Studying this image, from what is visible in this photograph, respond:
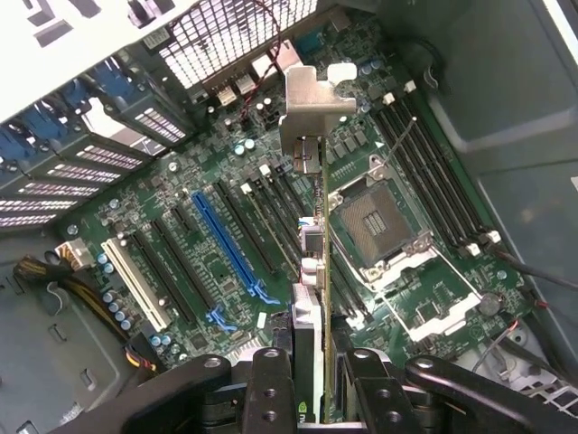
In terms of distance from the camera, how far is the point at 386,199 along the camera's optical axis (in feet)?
0.989

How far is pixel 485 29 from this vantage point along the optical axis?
0.209 meters

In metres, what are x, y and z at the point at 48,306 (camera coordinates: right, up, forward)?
(-0.170, -0.061, 0.249)

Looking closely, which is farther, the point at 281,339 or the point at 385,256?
the point at 385,256

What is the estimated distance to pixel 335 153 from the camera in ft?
0.981

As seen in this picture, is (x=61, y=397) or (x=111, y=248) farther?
(x=111, y=248)

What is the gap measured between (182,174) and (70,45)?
15.5cm

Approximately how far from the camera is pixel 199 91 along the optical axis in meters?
0.269

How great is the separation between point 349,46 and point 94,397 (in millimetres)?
330

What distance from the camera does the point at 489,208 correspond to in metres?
0.304

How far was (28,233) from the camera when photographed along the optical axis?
0.272 m

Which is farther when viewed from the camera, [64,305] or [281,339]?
[64,305]

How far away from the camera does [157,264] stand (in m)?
0.300

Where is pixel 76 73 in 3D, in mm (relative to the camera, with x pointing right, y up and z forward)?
(-89, 62, 147)

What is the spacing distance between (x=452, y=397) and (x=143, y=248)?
259mm

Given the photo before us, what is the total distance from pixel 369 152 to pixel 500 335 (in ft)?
0.620

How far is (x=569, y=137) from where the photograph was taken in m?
0.195

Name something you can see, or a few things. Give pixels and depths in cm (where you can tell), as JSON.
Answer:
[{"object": "black cable", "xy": [542, 276]}, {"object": "green motherboard", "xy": [181, 272], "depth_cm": 29.6}, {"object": "CPU socket", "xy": [376, 222], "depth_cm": 30.4}, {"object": "gpu", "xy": [321, 272]}]
